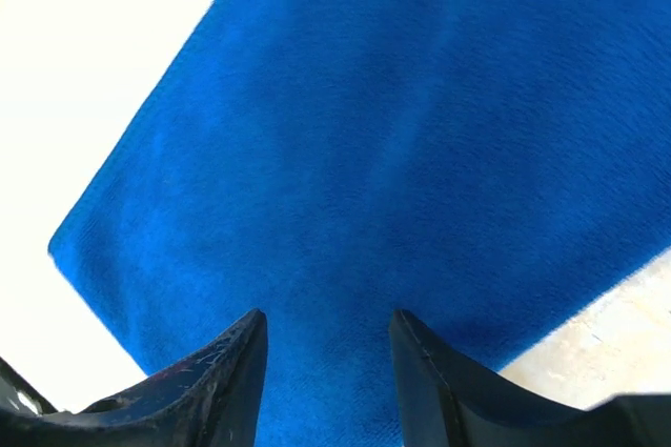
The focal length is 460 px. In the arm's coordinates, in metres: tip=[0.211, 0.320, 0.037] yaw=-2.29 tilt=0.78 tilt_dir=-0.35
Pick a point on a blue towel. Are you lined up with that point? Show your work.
Blue towel: at (436, 158)
Going straight down, the gripper lands at: (345, 306)
Gap right in the image: about 0.030 m
Gap up in the image: about 0.052 m
Image right, in the arm's axes = (cos(yaw), sin(yaw)) = (cos(-2.29), sin(-2.29)) = (-0.659, -0.752)
Image up, in the arm's axes = (-sin(yaw), cos(yaw)) = (0.752, -0.659)
Move = gap right * image right + gap up * image up = 0.030 * (-0.659, -0.752) + 0.052 * (0.752, -0.659) = (0.019, -0.057) m
New position = tip + move = (0.211, 0.320) + (0.019, -0.057) = (0.230, 0.263) m
Length of the move = sqrt(0.019^2 + (-0.057)^2) = 0.060 m
Lined up (within 0.02 m)? 0.060 >= 0.02, so no
